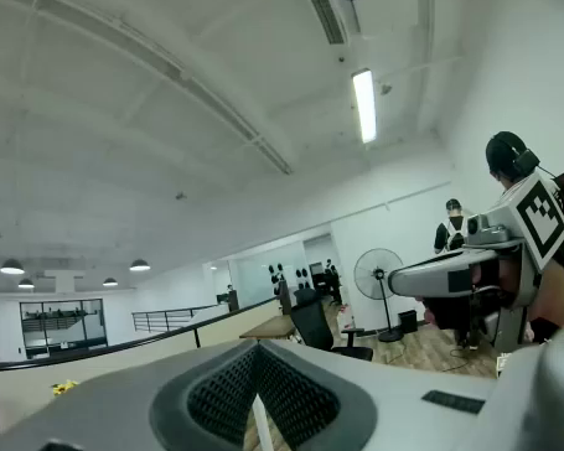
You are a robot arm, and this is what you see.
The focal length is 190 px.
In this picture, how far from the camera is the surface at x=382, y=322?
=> 2907 millimeters
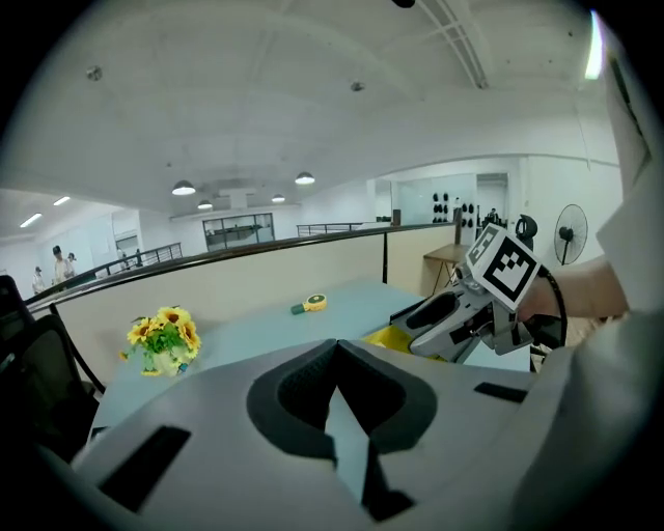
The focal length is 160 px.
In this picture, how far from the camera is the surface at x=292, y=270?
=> 682 millimeters
